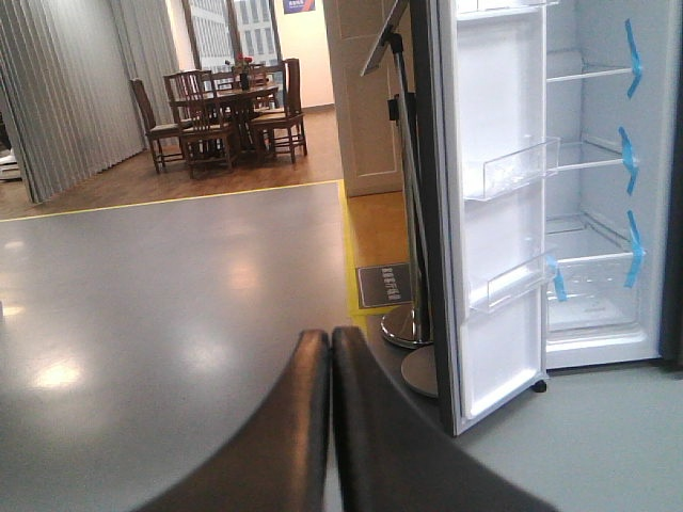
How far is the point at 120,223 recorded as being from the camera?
4.09 m

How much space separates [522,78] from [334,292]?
127.7 centimetres

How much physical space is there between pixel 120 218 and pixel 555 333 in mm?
3543

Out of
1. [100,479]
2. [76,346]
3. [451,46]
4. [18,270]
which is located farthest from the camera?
[18,270]

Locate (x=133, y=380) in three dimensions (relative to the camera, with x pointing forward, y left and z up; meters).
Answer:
(1.772, 0.648, -0.487)

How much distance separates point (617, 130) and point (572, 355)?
0.70 m

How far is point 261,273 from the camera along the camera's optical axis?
2.52 meters

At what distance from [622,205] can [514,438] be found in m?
0.79

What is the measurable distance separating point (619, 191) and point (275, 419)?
1.82m

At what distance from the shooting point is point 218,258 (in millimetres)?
2793

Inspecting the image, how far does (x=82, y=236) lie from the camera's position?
12.814 ft

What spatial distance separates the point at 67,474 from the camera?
4.964ft

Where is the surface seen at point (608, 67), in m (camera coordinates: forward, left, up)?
(1.604, -0.843, 0.502)

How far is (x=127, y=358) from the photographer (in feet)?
6.85

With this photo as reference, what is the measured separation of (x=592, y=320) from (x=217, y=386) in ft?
3.87

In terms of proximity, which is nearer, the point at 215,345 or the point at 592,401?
the point at 592,401

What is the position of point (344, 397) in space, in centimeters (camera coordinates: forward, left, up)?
(8.6, -0.2, -2.7)

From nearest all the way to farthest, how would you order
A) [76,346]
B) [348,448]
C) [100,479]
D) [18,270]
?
[348,448] < [100,479] < [76,346] < [18,270]

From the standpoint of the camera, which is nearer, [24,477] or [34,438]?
[24,477]

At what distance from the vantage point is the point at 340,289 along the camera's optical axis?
2291mm

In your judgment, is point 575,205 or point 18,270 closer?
point 575,205

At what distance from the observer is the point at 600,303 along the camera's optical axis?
5.254 ft

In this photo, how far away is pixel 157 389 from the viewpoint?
170.0 centimetres
